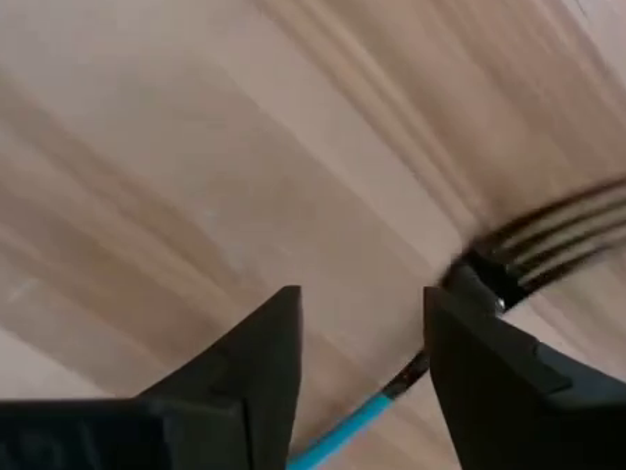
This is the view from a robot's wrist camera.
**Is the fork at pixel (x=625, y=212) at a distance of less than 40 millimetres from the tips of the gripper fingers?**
No

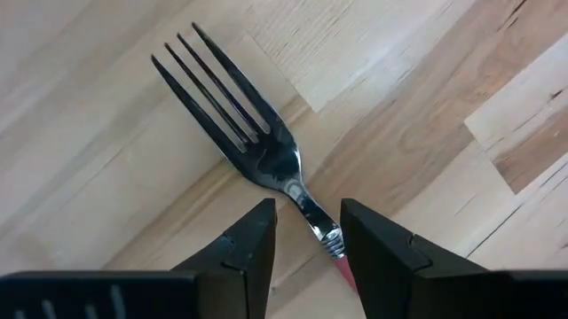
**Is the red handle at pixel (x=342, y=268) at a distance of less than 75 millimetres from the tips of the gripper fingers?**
Yes

